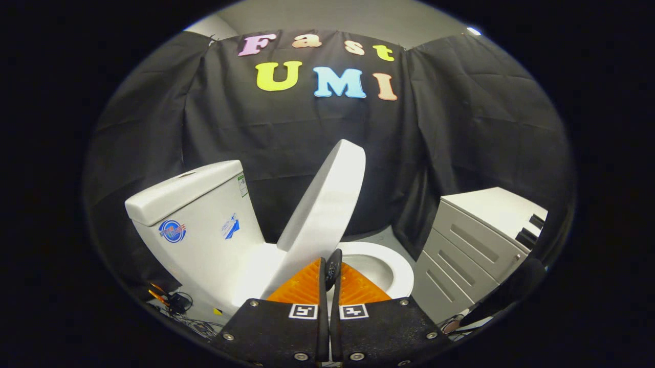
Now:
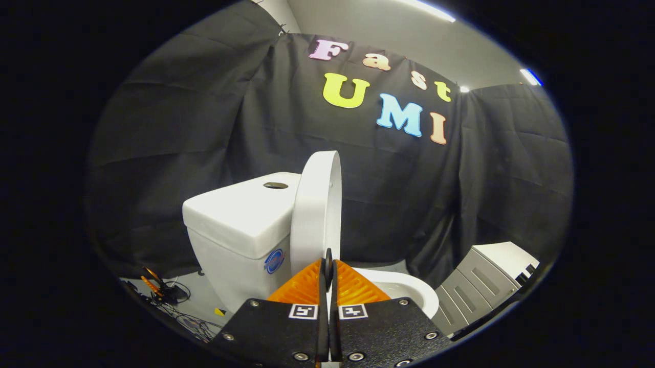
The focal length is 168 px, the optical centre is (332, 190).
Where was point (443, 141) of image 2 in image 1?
[393, 97]
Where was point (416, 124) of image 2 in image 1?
[358, 87]
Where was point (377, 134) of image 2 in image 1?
[319, 105]
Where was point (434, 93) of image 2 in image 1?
[374, 56]
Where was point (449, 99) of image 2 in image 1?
[392, 58]
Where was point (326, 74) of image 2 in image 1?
[257, 66]
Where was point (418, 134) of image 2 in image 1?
[363, 95]
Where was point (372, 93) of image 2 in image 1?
[306, 70]
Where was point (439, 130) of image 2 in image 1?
[387, 87]
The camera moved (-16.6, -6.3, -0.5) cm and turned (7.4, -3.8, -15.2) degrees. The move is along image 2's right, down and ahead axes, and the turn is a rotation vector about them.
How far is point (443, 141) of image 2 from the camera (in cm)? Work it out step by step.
Same point in image 1: (393, 97)
Lens distortion: too large to triangulate
Depth by eye ≈ 104.2 cm
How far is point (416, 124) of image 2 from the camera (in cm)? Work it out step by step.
Same point in image 1: (358, 87)
Lens distortion: too large to triangulate
Depth by eye ≈ 99.6 cm
